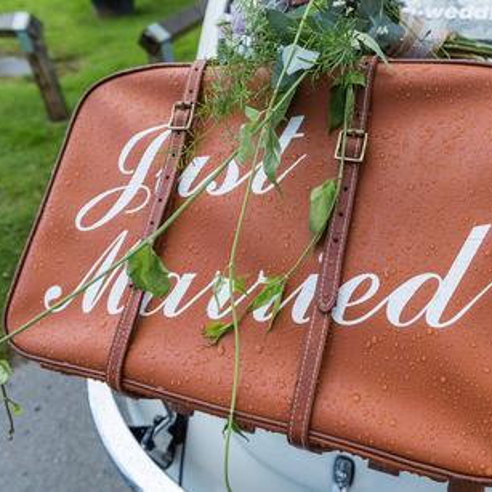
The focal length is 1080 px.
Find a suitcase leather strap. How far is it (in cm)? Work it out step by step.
Position in the image: (332, 263)
Edges: (297, 443), (371, 58)
Size in pixels = sqrt((371 - 297)**2 + (443 - 58)**2) = 392 px
Real size ~ 40.8 cm
Distance from the camera = focal length * real size / size in pixels = 1080 * 40.8 / 392 = 112.4 cm
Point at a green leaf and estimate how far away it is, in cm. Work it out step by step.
Position in the image: (271, 154)
Edges: (270, 125), (278, 188)
Size in pixels = sqrt((278 - 270)**2 + (188 - 125)**2) = 64 px
Real size ~ 6.5 cm
Distance from the camera = focal length * real size / size in pixels = 1080 * 6.5 / 64 = 109.7 cm
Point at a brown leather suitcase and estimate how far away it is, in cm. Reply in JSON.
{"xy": [390, 287], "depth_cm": 111.5}
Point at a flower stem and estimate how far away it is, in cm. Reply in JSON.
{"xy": [117, 262], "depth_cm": 116.8}
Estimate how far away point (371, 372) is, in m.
1.101
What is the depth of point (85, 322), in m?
1.223
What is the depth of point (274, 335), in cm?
114.6
